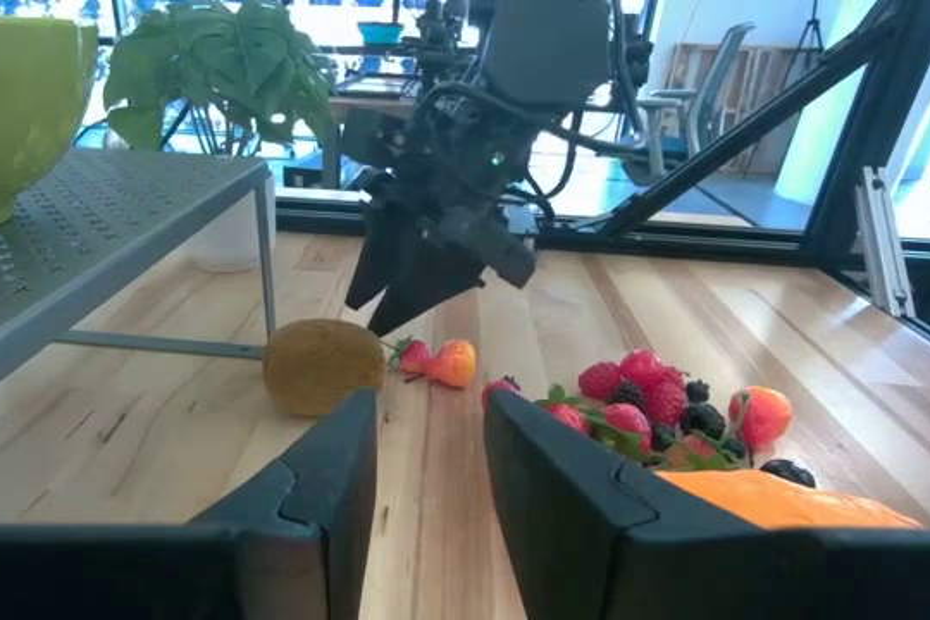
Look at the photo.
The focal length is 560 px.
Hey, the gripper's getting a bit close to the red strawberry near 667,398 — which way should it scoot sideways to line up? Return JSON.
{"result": "right"}
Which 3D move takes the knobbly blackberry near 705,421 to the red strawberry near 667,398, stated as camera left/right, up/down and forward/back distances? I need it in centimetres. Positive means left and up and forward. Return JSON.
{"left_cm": 1.5, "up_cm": 1.1, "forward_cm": 1.4}
